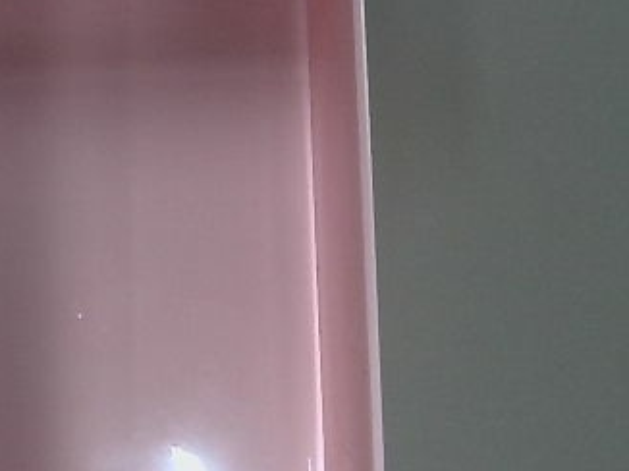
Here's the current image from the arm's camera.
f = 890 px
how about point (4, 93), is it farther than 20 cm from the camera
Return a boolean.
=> true
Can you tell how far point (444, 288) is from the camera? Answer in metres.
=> 0.422 m
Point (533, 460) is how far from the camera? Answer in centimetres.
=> 42.6 cm
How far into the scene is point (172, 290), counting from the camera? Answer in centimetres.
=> 40.9 cm
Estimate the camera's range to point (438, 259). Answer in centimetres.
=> 42.2 cm
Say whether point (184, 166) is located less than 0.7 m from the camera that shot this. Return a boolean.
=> true
